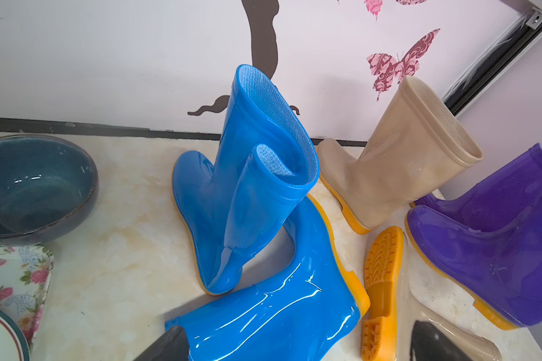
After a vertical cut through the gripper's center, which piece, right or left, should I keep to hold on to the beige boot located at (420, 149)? right
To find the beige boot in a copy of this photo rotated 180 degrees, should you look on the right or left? left
